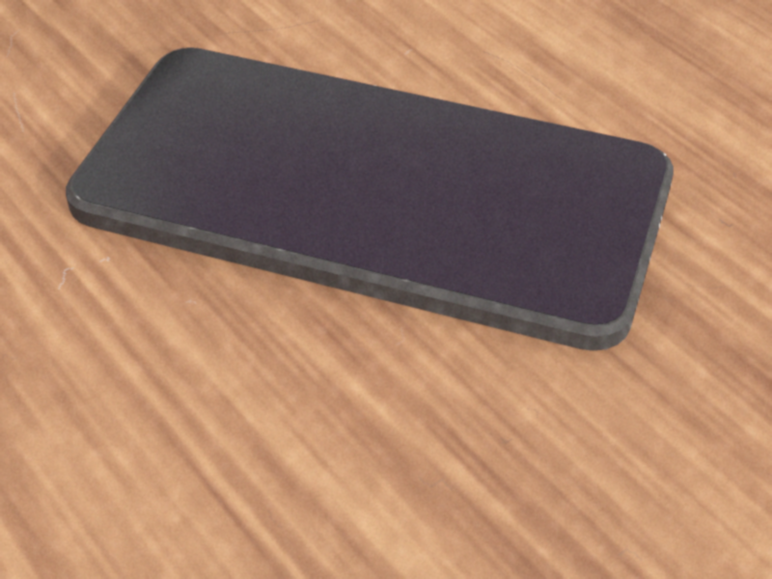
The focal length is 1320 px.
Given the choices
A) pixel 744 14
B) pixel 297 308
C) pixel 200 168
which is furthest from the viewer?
pixel 744 14

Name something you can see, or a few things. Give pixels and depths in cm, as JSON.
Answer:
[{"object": "phone", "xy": [382, 194], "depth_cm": 32.0}]

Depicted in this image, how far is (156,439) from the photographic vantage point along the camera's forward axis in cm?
28.0

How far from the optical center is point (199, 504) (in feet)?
0.882

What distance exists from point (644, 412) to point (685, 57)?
0.128 m

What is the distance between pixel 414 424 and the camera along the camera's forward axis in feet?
0.927

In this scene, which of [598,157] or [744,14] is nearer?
[598,157]

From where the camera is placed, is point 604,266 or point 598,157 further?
point 598,157

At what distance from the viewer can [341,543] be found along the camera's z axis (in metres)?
0.262

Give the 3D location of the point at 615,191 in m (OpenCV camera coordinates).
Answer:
(0.056, -0.024, 0.320)

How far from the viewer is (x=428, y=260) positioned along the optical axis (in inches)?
11.99

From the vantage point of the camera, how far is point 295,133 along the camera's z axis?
335mm

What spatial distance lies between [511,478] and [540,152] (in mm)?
94

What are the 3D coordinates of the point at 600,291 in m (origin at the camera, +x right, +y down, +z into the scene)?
(0.048, 0.001, 0.298)

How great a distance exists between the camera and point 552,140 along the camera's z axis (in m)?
0.333

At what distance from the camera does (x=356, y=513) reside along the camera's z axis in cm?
26.7

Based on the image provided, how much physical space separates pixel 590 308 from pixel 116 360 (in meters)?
0.106

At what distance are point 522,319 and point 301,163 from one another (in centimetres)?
7.2
